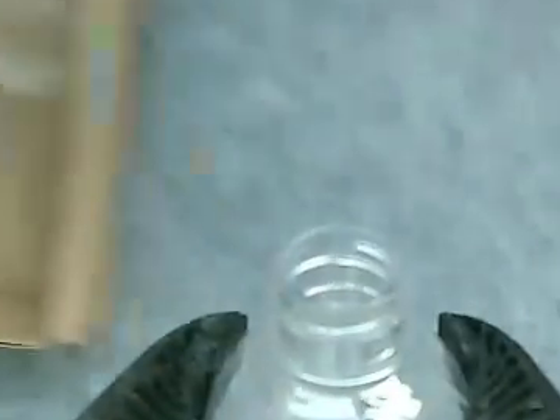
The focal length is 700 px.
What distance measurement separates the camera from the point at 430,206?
21.7 cm

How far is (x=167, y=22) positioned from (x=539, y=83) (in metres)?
0.116

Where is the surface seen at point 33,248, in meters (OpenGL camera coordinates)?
(-0.073, -0.011, -0.220)

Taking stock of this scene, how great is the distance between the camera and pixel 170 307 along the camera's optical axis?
222mm

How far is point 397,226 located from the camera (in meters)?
0.218

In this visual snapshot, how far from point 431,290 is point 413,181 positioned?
1.39 inches

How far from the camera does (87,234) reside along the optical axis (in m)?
0.207

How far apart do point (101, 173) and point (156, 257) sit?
1.20 inches

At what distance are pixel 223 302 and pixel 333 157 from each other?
5.7 centimetres

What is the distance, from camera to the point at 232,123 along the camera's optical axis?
0.216m

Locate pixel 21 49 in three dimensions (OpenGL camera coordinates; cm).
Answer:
(-7.6, 4.8, -21.6)

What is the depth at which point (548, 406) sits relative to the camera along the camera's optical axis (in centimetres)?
9.4

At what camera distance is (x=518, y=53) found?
21.2 centimetres

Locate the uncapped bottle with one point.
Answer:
(335, 310)

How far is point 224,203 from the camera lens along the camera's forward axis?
0.716 feet
